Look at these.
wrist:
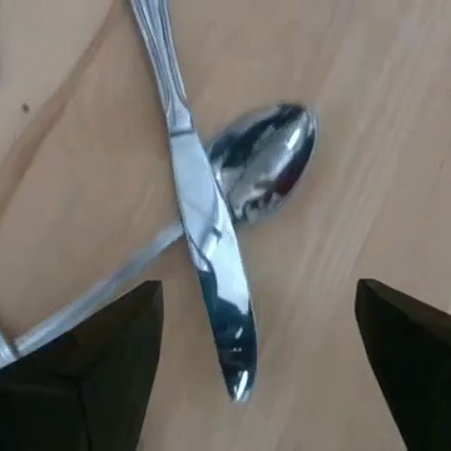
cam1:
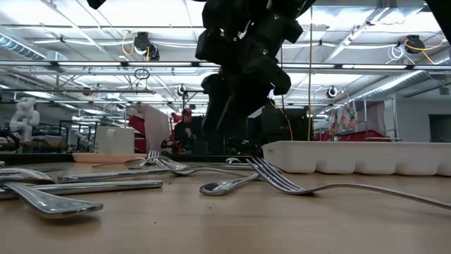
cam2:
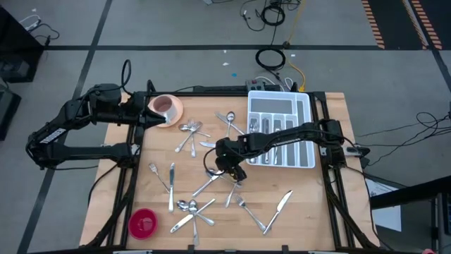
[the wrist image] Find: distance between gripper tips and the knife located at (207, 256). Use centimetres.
4.3 cm
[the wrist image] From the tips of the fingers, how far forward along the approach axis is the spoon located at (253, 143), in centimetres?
6.0 cm
